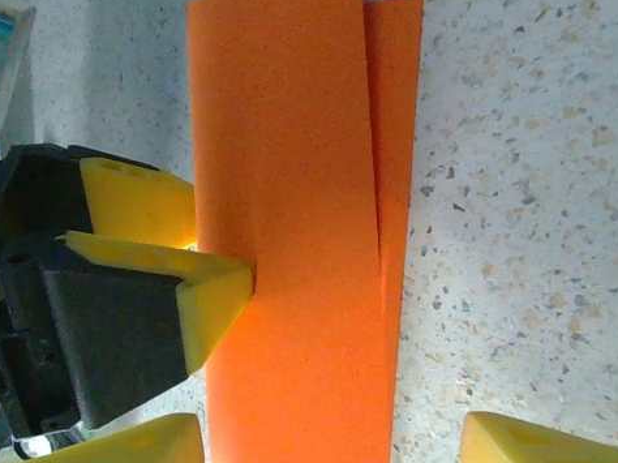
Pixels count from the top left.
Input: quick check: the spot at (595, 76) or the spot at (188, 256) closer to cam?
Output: The spot at (595, 76).
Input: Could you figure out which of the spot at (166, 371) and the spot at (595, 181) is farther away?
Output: The spot at (166, 371).
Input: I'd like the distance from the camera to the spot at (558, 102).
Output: 0.122 meters.
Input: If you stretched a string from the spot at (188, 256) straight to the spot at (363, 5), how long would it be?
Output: 0.097 meters.
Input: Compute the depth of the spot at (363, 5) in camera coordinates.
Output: 0.161 meters.
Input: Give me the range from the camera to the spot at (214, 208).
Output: 0.196 meters.
